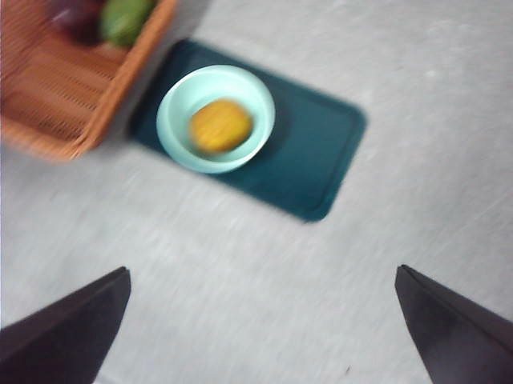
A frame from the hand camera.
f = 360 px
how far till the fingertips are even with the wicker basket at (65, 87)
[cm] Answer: The approach-axis offset between the TCP and the wicker basket at (65, 87) is 36.9 cm.
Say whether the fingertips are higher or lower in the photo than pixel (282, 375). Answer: In the photo, the fingertips appear higher than pixel (282, 375).
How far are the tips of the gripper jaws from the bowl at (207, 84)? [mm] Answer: From the fingertips, the distance to the bowl at (207, 84) comes to 339 mm.
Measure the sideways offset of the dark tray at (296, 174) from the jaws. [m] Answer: Relative to the jaws, the side-to-side position of the dark tray at (296, 174) is 0.041 m right.
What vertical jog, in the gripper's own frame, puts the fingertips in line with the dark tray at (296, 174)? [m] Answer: The up/down move of the end effector in its own frame that lines it up with the dark tray at (296, 174) is 0.067 m down.
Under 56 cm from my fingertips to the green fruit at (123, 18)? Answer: yes
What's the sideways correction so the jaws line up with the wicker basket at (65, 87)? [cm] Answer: The left-right offset of the wicker basket at (65, 87) with respect to the end effector is 24.8 cm left.
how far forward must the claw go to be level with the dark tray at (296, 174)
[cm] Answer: Counting only the direction the gripper points, the dark tray at (296, 174) is ahead of the jaw tips by 31.1 cm.
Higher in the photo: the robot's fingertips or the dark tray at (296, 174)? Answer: The dark tray at (296, 174) is higher in the photo.
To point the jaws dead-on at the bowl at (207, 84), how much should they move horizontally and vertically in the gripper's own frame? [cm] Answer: The in-plane displacement from the gripper axis to the bowl at (207, 84) amounts to 6.5 cm left and 3.6 cm up.
